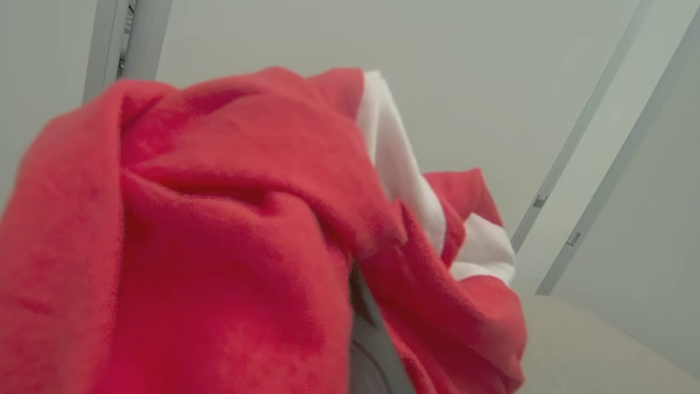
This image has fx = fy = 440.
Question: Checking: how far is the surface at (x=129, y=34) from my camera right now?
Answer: About 479 millimetres from the camera.

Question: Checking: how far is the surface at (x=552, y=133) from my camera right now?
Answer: About 1107 millimetres from the camera.

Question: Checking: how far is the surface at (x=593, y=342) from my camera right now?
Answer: About 629 millimetres from the camera.

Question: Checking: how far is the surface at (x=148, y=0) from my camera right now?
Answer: About 474 millimetres from the camera.

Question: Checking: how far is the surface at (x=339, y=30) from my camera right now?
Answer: About 641 millimetres from the camera.

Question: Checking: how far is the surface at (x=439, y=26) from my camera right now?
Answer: About 750 millimetres from the camera.

